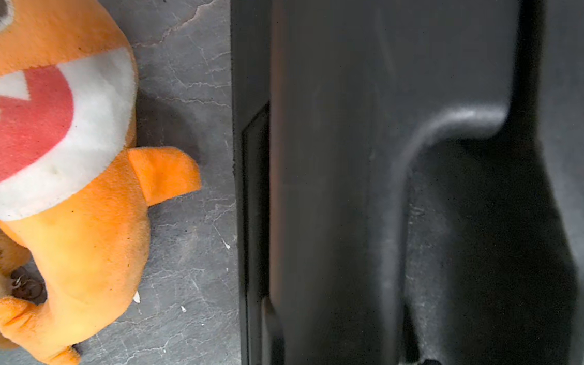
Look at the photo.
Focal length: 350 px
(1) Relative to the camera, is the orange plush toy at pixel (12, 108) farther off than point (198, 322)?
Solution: No
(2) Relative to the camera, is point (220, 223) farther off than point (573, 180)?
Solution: Yes
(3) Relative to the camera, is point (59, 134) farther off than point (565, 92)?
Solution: Yes
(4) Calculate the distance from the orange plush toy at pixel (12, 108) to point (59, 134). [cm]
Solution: 1.8
